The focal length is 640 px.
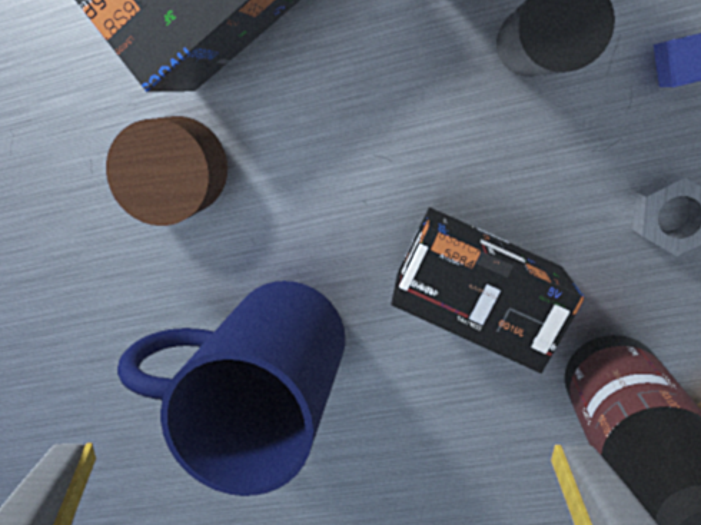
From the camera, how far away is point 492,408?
0.35 meters

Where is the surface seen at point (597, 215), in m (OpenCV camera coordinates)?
(0.122, -0.024, 0.321)

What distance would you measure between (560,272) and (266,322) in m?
0.14

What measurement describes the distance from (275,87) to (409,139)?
0.07 meters

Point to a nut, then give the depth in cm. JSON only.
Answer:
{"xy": [694, 223], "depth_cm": 30.7}

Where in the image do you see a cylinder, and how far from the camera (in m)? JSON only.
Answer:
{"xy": [557, 29], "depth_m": 0.223}

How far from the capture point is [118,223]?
354 mm

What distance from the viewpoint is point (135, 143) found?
309 mm

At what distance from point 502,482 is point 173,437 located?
191 mm

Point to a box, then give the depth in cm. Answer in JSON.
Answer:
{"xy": [487, 291], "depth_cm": 28.4}

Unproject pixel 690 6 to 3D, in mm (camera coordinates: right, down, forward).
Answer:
(154, -117, 291)

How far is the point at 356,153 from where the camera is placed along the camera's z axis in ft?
1.07

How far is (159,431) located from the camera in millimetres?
386

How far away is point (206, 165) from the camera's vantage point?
1.007 ft

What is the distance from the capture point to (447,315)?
0.948ft

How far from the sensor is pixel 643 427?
0.25 m

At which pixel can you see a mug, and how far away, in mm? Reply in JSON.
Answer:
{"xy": [242, 401], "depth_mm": 336}

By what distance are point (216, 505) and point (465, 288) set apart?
0.722ft

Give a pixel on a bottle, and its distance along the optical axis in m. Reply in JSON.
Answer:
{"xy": [665, 454], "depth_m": 0.242}
